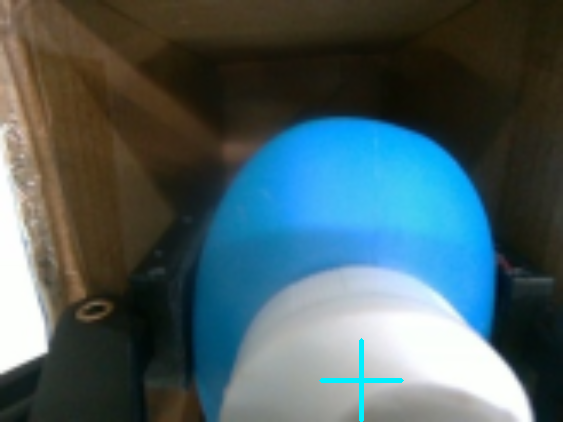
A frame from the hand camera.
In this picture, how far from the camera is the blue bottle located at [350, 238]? The blue bottle located at [350, 238] sits about 6.7 cm away.
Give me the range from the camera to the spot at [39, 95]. I'd say 6.3 cm.
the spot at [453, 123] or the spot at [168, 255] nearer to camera Looks like the spot at [168, 255].
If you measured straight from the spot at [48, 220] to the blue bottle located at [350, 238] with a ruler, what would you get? My estimate is 5.0 cm.
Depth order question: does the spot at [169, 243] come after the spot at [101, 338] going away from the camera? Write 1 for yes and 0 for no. 1
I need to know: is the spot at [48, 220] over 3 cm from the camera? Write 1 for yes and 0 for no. 1
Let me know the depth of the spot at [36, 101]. Its depth is about 6.2 cm.
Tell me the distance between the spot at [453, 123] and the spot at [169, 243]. Close to 8.0 cm.
